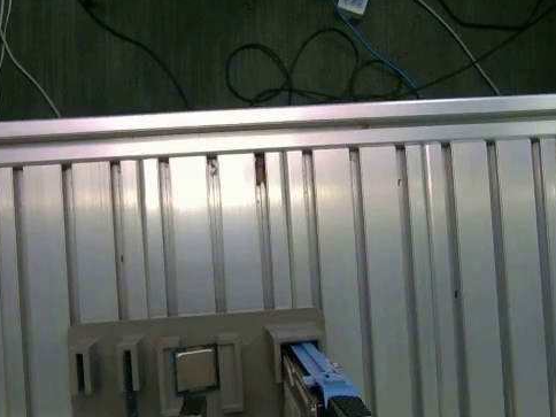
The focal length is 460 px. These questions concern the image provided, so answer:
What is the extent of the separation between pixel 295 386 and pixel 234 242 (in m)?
0.138

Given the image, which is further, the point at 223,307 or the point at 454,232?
the point at 454,232

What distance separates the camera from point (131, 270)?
364 millimetres

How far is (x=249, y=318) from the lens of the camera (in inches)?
14.32

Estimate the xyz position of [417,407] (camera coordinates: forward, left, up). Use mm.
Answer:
(386, -119, -169)

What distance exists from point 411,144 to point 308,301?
0.161m

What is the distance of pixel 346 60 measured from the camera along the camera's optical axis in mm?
1297

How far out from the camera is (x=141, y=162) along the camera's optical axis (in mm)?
375

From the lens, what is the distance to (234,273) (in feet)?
1.227

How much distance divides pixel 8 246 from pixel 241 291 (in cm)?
19.5

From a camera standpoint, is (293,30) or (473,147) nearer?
(473,147)

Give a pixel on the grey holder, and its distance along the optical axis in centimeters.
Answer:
[103, 414], 34.1 centimeters

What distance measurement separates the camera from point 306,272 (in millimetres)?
381

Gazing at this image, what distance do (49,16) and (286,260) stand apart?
117.7cm

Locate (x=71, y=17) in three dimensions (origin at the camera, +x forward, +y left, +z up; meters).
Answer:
(1.214, 0.556, 0.514)

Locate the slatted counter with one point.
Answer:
[1, 245]

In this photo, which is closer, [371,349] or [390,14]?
[371,349]

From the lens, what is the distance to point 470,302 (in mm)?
397

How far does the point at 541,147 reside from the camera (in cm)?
41.6
